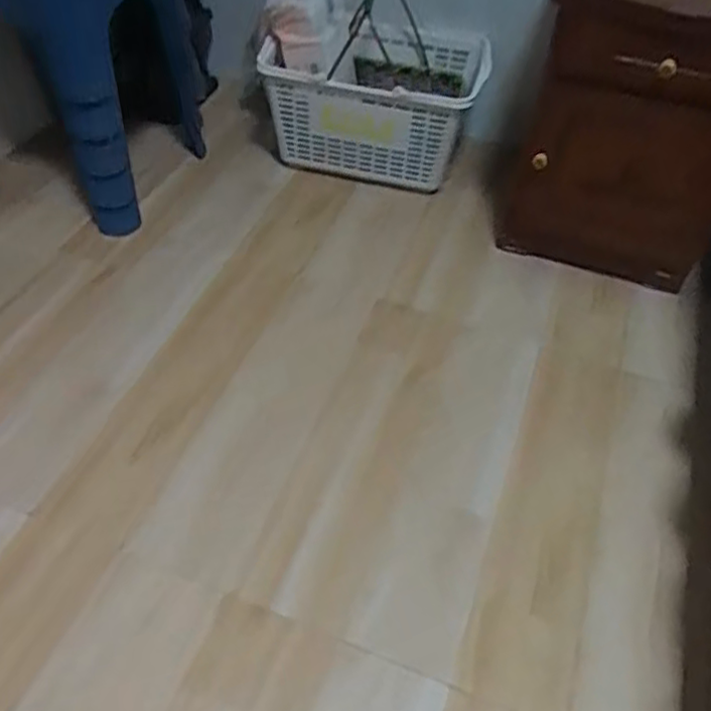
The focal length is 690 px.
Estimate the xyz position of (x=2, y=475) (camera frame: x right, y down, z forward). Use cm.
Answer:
(-47.7, 16.3, 93.6)

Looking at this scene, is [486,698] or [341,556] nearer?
[486,698]

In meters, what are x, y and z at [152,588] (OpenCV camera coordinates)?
(-0.253, 0.291, 0.864)

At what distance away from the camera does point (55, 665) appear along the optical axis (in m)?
0.79

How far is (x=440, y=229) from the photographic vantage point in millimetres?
1323

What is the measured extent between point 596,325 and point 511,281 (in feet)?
0.54

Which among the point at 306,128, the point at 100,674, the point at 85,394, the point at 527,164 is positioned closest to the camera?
the point at 100,674

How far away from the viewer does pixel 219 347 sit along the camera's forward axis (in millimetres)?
1028

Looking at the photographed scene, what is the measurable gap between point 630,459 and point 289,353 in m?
0.52

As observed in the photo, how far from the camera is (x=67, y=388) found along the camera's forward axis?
103.4cm

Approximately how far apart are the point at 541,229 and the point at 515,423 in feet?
1.25

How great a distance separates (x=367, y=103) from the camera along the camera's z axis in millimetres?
1201

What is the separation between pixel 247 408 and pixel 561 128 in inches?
25.42

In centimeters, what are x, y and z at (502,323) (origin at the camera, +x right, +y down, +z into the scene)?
(24.8, -5.4, 117.2)

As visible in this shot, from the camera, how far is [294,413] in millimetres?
1018

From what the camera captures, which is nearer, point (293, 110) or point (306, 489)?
point (306, 489)

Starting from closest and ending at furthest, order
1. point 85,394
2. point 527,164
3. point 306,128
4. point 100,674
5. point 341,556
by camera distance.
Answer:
point 100,674 < point 341,556 < point 85,394 < point 527,164 < point 306,128

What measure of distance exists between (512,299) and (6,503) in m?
0.84

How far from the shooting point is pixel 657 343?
1.15 meters

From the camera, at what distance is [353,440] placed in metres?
0.99

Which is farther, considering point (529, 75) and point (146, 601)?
point (529, 75)

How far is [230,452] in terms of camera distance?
0.99 metres

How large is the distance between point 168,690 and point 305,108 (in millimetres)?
936
